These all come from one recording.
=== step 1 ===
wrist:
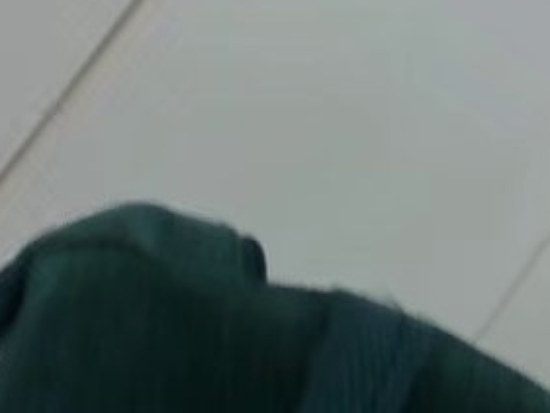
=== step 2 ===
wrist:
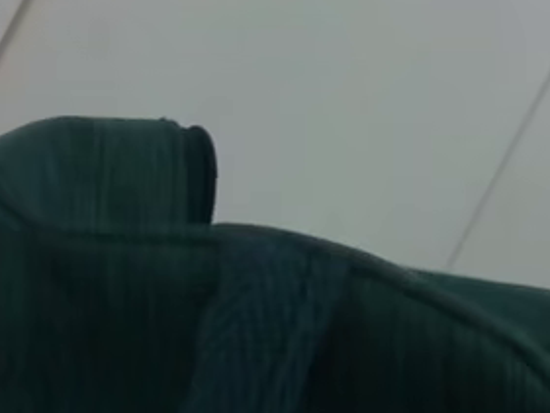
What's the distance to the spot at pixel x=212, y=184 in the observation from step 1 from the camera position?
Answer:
The depth is 52.9 centimeters.
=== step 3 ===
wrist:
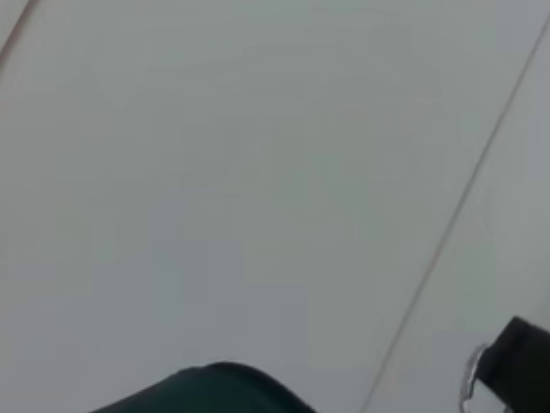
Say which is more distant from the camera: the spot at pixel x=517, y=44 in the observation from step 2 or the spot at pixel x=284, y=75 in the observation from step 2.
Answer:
The spot at pixel x=517, y=44 in the observation from step 2 is more distant.
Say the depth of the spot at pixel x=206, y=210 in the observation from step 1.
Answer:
Maybe 53.2 centimeters.
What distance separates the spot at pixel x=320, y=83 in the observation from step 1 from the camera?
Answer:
About 54.5 centimeters.
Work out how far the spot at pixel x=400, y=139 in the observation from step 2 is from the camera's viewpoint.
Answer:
That's 63.7 centimeters.
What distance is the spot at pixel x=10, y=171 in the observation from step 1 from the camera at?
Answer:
Looks like 45.9 centimeters.
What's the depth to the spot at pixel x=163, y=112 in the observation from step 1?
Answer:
Its depth is about 49.4 centimeters.
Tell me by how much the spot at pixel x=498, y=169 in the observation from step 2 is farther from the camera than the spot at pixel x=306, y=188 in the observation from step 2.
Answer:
About 11.7 centimeters.
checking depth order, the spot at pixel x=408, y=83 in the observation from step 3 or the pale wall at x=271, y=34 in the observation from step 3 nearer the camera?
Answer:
Looks like the pale wall at x=271, y=34 in the observation from step 3.
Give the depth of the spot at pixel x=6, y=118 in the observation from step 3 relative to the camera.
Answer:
Approximately 47.1 centimeters.
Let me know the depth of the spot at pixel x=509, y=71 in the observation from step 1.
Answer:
The spot at pixel x=509, y=71 in the observation from step 1 sits about 63.3 centimeters away.
